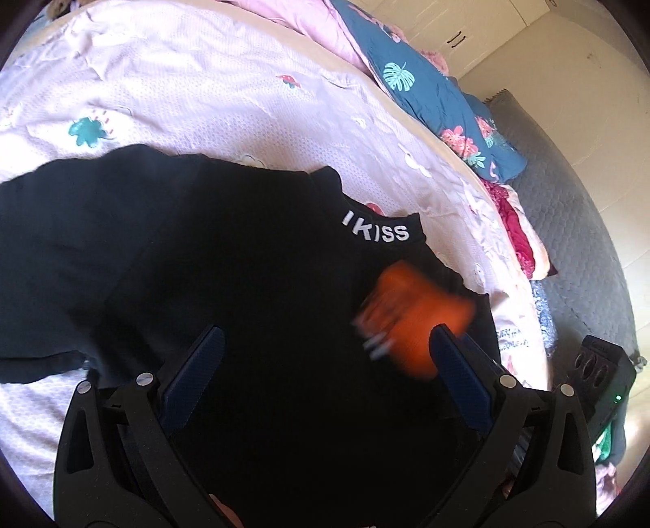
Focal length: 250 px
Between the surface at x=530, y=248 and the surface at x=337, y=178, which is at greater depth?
surface at x=530, y=248
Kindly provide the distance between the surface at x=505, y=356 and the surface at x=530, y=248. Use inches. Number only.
30.9
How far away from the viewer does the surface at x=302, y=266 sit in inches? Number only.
7.3
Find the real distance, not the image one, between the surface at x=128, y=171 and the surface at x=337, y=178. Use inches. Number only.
7.1
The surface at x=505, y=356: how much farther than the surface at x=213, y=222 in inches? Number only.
9.0
